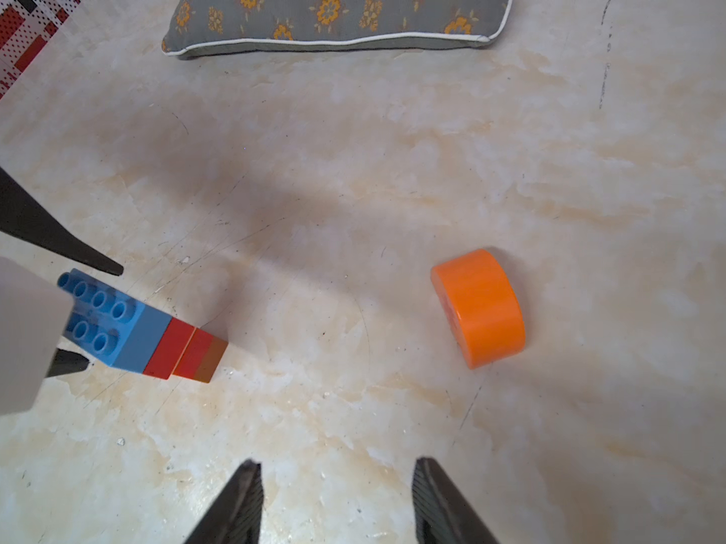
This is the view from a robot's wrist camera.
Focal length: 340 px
Prompt: Which way is the orange lego dome from the fingertips, left or right, and how far? Answer in a sentence.
Response: Lining my fingers up with the orange lego dome takes a sideways move of 7.9 cm right.

Prompt: Need depth of the orange lego dome from the camera. Answer in a sentence.
Response: The picture puts the orange lego dome at a depth of 18.6 cm.

